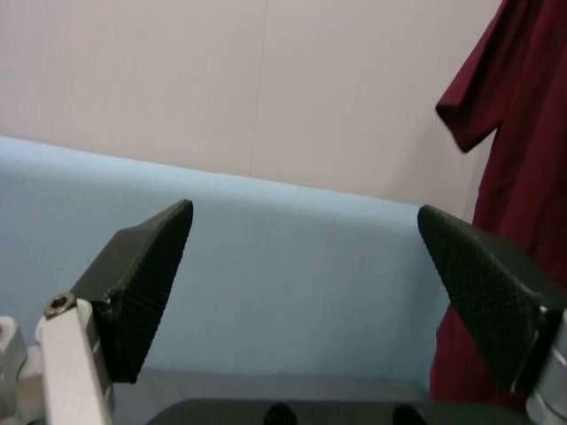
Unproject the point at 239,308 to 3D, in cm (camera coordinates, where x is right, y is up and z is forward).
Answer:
(-5.3, -8.7, 35.4)

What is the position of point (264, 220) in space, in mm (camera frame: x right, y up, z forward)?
(-21, -5, 337)

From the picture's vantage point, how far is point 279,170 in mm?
418

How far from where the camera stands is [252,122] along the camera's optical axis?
1.319 ft

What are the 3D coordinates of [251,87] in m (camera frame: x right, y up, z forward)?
(-0.043, 0.132, 0.392)

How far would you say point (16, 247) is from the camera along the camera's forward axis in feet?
1.026

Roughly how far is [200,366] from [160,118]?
0.827 feet

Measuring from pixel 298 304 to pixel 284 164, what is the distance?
5.95 inches

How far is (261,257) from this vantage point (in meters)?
0.345

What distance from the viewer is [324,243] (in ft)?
1.155

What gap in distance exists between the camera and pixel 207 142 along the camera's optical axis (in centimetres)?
39.9

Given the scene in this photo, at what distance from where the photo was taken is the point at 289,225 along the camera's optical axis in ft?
1.121

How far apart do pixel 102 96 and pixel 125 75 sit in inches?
1.47

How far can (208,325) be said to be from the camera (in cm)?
35.3

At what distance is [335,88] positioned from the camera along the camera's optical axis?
40.9 cm

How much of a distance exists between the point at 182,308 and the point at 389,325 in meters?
0.272

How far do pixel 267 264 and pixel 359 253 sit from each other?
0.115 metres

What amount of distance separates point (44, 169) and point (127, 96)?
0.120 meters
